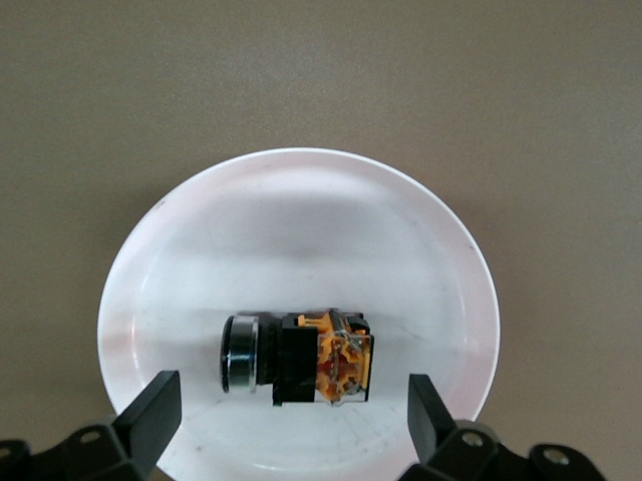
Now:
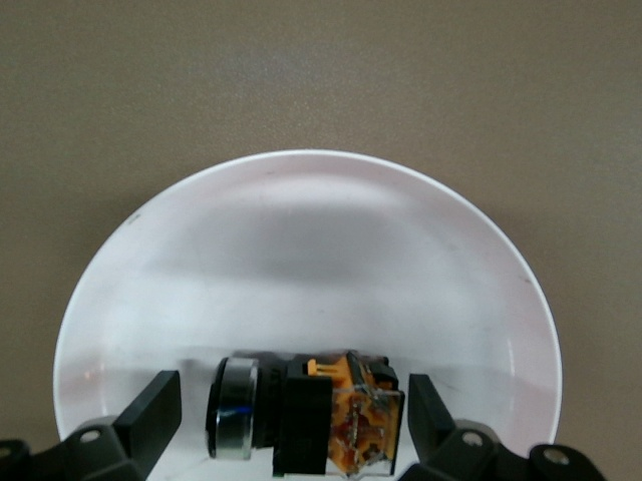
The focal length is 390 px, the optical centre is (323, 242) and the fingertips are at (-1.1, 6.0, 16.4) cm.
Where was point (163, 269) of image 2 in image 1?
[181, 246]
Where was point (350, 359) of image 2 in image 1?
[332, 315]
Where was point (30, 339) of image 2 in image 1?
[72, 308]
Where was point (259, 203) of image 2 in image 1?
[258, 191]
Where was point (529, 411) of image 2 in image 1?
[476, 350]
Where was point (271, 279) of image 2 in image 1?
[269, 253]
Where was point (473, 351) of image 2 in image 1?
[433, 305]
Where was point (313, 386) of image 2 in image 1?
[302, 334]
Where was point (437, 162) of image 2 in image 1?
[401, 155]
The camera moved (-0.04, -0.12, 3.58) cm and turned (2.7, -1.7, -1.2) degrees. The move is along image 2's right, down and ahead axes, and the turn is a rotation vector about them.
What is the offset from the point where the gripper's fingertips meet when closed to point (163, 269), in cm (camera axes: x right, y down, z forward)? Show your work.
In image 1: (181, 246)
Lens distortion: small
Without the rotation = (181, 246) rotated by (-2.7, 1.7, 1.2) degrees = (194, 261)
Shift in x = 194 - 163 = 31 px
Pixels from centre = 194 - 323 = -129 px
Depth = (focal length × move right - pixels from centre × move ahead) / shift = (390 × (-0.04) - (-129) × 3.58) / 31 = (-15.6 - (-461.82)) / 31 = 446.22 / 31 = 14.4 cm
Right of the camera = (x - centre x) × depth / focal length = (163 - 323) × 14.4 / 390 = -5.9 cm
Down from the camera = (y - centre y) × depth / focal length = (269 - 242) × 14.4 / 390 = 1.0 cm
From the fingertips = (right, down, depth) - fingertips = (-5.9, 1.0, 14.4) - (-1.1, 6.0, 16.4) = (-4.8, -5.0, -2.0) cm
Between the fingers? no
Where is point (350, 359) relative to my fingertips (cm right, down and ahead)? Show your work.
In image 1: (332, 315)
Lens distortion: small
Without the rotation = (332, 315) rotated by (-2.7, 1.7, 1.2) degrees = (342, 335)
Shift in y = 335 - 359 = -24 px
Pixels from centre = 335 - 242 = 93 px
Depth = (focal length × move down - pixels from centre × move ahead) / shift = (390 × (-0.12) - 93 × 3.58) / (-24) = (-46.8 - 332.94) / (-24) = -379.74 / (-24) = 15.8 cm
Right of the camera = (x - centre x) × depth / focal length = (350 - 323) × 15.8 / 390 = 1.1 cm
Down from the camera = (y - centre y) × depth / focal length = (359 - 242) × 15.8 / 390 = 4.7 cm
From the fingertips = (right, down, depth) - fingertips = (1.1, 4.7, 15.8) - (-1.1, 6.0, 16.4) = (2.2, -1.3, -0.6) cm
Between the fingers? maybe
